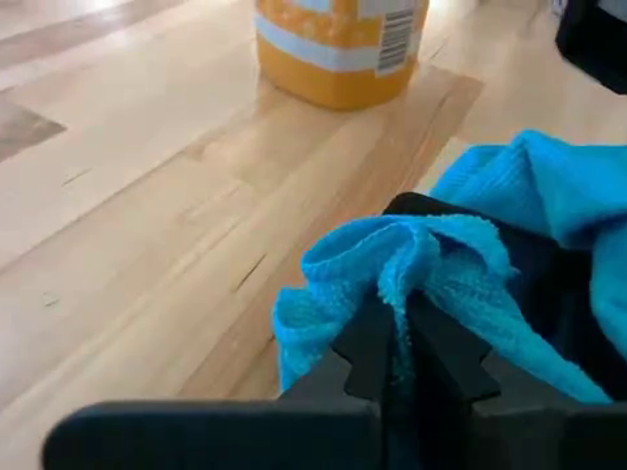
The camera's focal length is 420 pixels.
the cloth @ 485,280 camera range	105mm
farthest of the surface at 559,226 and the surface at 456,414	The surface at 559,226
the surface at 597,158 distance from lens	117mm
spatial distance the surface at 597,158 to the cloth @ 485,280	54mm
the surface at 402,242 to the surface at 559,226 dist	54mm
the surface at 402,242 distance from viewpoint	100mm
